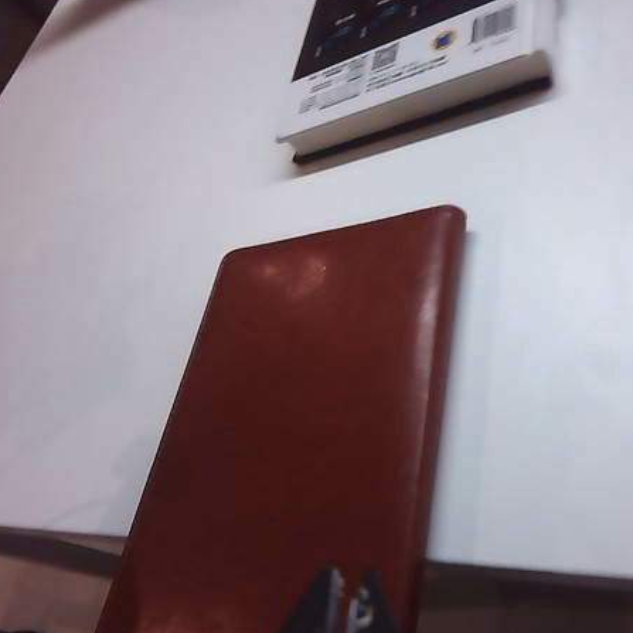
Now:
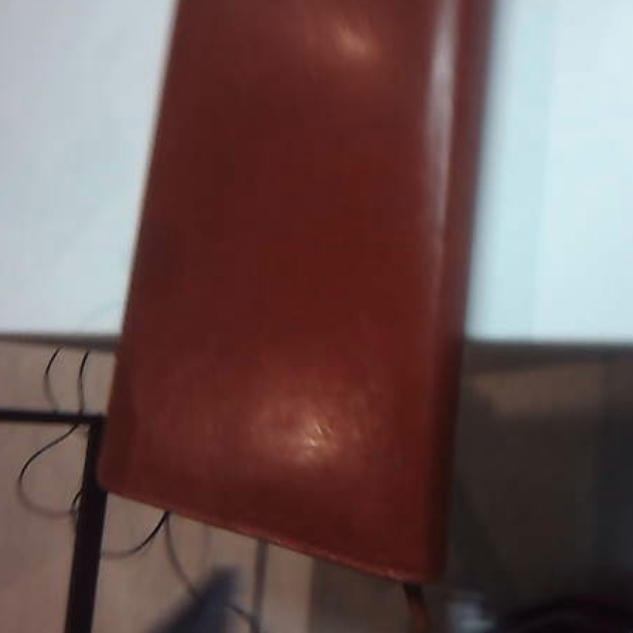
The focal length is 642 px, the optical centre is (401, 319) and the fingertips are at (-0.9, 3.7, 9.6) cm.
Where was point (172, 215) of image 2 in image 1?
[192, 437]
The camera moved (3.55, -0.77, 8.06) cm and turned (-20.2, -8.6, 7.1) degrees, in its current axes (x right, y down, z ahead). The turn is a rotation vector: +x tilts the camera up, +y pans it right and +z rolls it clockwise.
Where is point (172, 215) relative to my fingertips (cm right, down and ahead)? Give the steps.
In image 1: (192, 437)
Lens distortion: small
With the camera's turn undone = (192, 437) rotated by (20.2, 8.6, -7.1) degrees = (298, 226)
Parallax in x = 298 - 172 = 126 px
Pixels from centre = 298 - 401 = -103 px
Depth = (focal length * move right - pixels from centre * move ahead) / parallax = (642 * 3.55 - (-103) * 8.06) / 126 = (2279.1 - (-830.18)) / 126 = 3109.28 / 126 = 24.7 cm
Right of the camera = (x - centre x) * depth / focal length = (172 - 401) * 24.7 / 642 = -8.8 cm
Down from the camera = (y - centre y) * depth / focal length = (215 - 319) * 24.7 / 642 = -4.0 cm
From the fingertips = (right, down, depth) - fingertips = (-8.8, -4.0, 24.7) - (-0.9, 3.7, 9.6) = (-7.9, -7.7, 15.1) cm
Would closing now pinch that exact spot? no
